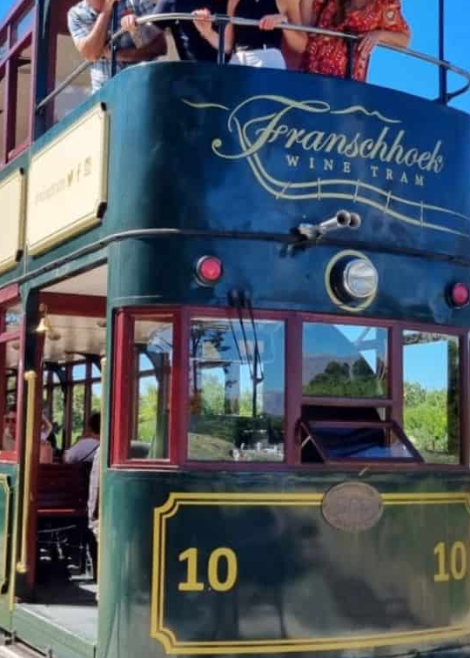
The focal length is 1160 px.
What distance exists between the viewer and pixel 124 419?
5499 millimetres

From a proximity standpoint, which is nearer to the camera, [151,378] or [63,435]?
[151,378]

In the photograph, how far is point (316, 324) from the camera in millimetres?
5649

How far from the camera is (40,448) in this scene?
26.4ft

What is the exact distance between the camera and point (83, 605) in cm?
671

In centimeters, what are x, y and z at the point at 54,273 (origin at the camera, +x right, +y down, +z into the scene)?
(-102, -31, 650)

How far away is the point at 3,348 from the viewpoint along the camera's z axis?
7365mm

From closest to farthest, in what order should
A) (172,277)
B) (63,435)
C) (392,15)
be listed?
(172,277) → (392,15) → (63,435)

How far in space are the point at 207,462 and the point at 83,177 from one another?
68.0 inches

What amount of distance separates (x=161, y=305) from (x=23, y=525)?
2.01 m

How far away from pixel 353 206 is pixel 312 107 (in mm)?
533

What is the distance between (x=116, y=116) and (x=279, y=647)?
104 inches

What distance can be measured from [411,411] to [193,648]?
1.66 m

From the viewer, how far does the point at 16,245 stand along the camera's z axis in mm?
7244

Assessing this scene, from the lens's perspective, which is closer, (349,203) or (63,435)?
(349,203)

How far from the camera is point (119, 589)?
17.2 ft

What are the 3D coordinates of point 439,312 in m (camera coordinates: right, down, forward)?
(1.06, -0.09, 6.06)

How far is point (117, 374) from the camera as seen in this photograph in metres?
5.52

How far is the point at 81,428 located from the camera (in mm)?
9460

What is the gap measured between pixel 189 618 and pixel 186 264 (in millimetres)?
1595

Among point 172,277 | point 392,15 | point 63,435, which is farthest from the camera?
point 63,435

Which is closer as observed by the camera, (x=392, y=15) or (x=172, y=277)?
(x=172, y=277)

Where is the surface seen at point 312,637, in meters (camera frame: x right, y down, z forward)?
(0.35, 1.40, 5.37)
